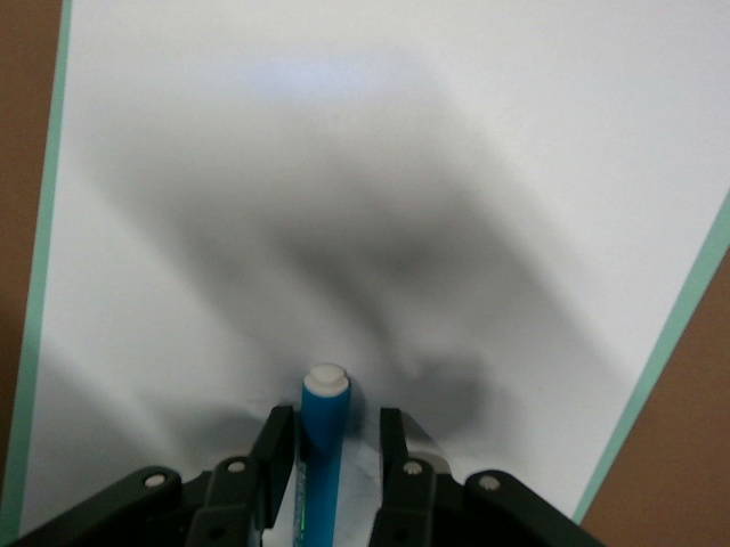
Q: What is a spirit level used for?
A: A spirit level is used to check whether a surface is perfectly horizontal or vertical.
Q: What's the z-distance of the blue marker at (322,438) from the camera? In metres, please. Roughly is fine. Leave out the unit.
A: 0.15
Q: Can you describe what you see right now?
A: I see my two gripper fingers on either side of an upright, marker-like object, over a pale, shadowed surface with edging strips and a differently coloured surface beyond it.
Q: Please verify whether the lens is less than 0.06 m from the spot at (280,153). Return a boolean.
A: false
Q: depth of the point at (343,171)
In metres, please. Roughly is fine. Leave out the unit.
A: 0.14
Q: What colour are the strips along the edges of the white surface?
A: The strips are pale green.
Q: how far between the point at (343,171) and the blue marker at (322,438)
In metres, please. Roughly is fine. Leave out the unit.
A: 0.09
